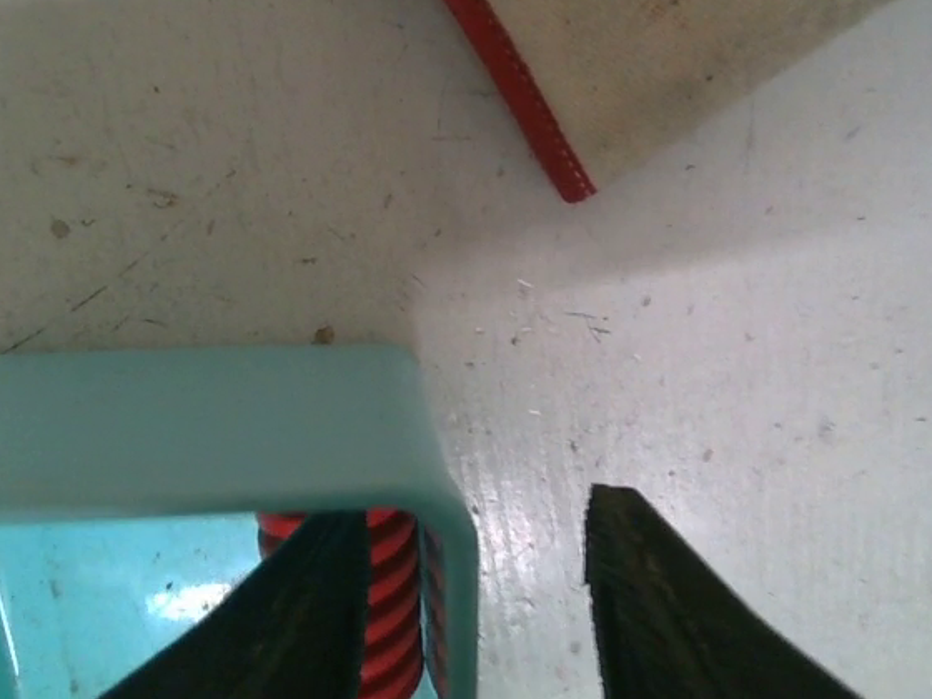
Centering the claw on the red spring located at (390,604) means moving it 1 in to the left and 1 in down.
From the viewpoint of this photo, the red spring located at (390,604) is 4 in away.
